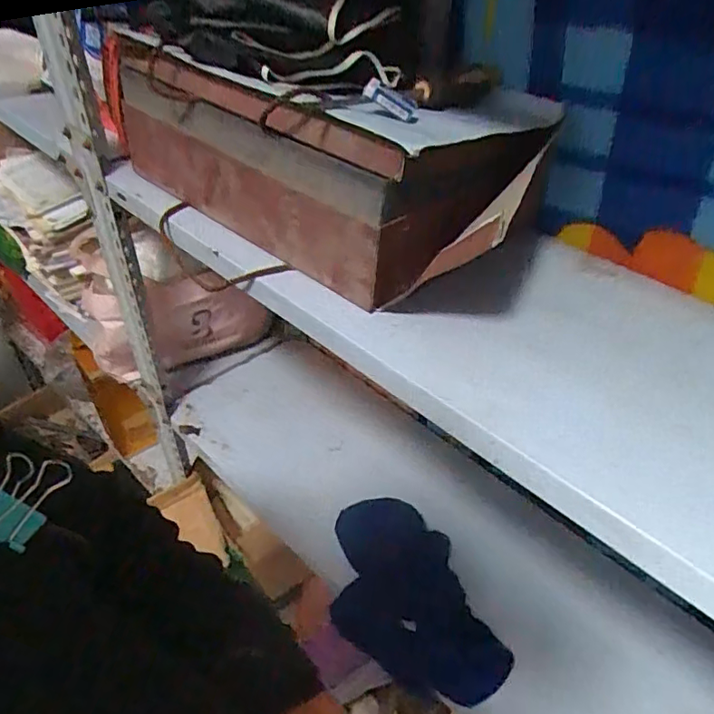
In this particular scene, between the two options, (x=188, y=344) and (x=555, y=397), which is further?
(x=188, y=344)

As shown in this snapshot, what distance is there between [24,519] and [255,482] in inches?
23.38

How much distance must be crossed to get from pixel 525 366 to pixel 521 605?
1.272ft

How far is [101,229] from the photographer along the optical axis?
28.25 inches

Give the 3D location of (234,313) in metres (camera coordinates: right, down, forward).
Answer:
(-0.204, -0.072, 0.920)

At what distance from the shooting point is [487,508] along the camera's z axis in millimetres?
770

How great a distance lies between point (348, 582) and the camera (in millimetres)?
694

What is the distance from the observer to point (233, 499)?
1006 mm

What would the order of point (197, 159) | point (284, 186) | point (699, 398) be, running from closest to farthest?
point (699, 398)
point (284, 186)
point (197, 159)

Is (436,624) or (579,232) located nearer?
(579,232)

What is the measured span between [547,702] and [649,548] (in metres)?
0.39

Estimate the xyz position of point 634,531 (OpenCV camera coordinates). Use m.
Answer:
(0.158, 0.099, 0.314)

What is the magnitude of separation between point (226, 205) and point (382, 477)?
442mm

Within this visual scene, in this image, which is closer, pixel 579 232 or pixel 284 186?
pixel 284 186

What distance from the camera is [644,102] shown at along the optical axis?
0.47 meters

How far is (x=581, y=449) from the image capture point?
1.162 feet

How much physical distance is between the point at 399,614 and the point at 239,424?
1.250 feet

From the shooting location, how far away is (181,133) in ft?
1.80

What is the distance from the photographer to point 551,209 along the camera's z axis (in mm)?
600

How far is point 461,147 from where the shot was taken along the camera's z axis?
0.40 metres

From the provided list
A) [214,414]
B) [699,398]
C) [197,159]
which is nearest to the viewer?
[699,398]

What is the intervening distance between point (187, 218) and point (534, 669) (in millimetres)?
615

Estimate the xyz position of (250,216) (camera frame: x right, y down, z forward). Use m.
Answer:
(-0.101, -0.133, 0.524)
